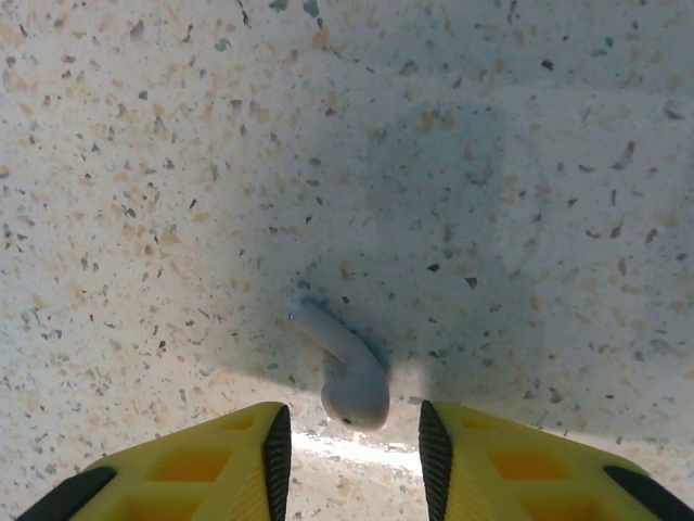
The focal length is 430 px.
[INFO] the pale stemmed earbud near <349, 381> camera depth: 3.8 inches.
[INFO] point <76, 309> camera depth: 4.3 inches.
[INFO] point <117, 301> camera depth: 4.2 inches.
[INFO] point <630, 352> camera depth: 3.5 inches.
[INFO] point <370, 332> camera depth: 3.8 inches.
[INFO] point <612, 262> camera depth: 3.3 inches.
